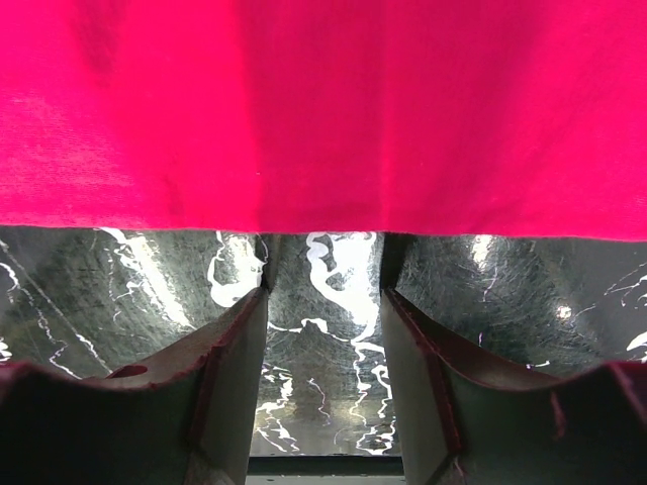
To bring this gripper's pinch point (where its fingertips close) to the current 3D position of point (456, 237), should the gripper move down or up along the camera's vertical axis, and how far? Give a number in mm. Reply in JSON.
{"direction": "up", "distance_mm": 22}

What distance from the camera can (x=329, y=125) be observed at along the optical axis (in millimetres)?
102

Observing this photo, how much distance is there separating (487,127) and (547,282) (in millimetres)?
73

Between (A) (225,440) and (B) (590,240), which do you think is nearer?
(A) (225,440)

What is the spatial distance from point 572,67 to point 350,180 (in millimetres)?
60

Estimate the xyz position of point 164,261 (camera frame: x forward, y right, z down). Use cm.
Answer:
(14.0, -5.8, 0.5)

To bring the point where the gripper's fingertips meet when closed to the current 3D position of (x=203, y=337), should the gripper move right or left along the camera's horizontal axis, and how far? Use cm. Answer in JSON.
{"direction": "left", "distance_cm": 2.9}

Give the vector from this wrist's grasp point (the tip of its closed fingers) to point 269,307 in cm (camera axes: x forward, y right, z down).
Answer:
(0.9, -2.1, 0.5)

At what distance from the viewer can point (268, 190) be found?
116mm

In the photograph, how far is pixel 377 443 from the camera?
0.26 m

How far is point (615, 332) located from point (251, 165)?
0.17 metres

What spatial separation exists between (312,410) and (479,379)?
17.6cm

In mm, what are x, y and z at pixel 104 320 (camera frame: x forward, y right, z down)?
(167, -95, 31)

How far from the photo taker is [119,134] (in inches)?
4.11

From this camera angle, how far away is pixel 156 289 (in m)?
0.15

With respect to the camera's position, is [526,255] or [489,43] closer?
[489,43]

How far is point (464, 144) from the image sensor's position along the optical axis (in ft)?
0.34

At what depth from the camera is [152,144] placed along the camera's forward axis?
0.350 feet

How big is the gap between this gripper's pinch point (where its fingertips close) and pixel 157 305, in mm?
67

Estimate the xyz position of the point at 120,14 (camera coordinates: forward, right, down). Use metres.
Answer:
(0.085, -0.045, -0.051)

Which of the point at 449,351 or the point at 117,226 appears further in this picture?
the point at 117,226

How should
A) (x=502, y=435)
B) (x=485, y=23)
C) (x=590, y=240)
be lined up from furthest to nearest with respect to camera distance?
(x=590, y=240) → (x=485, y=23) → (x=502, y=435)

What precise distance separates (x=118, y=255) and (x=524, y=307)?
153 mm

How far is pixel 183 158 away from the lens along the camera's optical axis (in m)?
0.11

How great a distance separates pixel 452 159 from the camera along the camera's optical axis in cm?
10.8

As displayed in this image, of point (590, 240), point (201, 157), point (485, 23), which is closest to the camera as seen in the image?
point (485, 23)
